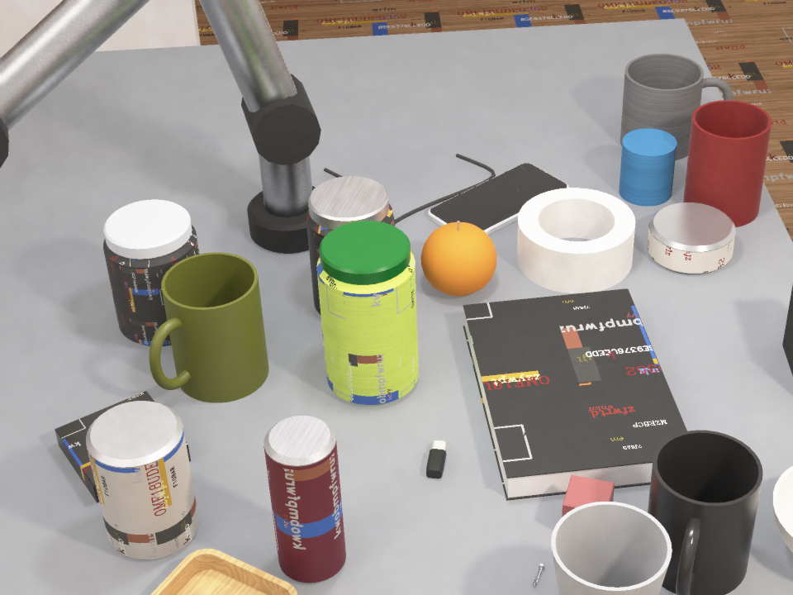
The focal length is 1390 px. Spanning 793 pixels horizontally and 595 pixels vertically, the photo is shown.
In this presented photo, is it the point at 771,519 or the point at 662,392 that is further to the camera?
the point at 662,392

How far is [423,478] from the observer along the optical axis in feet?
3.829

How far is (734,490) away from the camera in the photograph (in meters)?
1.070

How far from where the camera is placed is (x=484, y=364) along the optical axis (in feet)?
4.072

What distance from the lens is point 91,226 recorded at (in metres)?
1.487

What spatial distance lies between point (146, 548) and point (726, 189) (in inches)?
27.23

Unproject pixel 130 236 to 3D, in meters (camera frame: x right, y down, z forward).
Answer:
(-0.241, -0.055, 1.260)

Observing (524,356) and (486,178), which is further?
(486,178)

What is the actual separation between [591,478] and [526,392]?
10.5 cm

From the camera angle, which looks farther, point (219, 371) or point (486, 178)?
point (486, 178)

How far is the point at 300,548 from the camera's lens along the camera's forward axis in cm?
105.1

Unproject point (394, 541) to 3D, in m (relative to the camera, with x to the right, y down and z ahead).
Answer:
(-0.002, 0.195, 1.111)

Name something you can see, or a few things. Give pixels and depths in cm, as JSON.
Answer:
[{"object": "cylinder", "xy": [647, 167], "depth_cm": 144.9}, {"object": "plug", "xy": [436, 459], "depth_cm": 116.9}]

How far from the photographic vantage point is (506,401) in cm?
120.0

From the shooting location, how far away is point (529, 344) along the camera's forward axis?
4.137 ft

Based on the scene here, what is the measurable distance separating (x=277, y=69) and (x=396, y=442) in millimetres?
382

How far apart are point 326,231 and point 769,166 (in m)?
2.181

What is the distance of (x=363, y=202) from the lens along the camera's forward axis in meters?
1.276
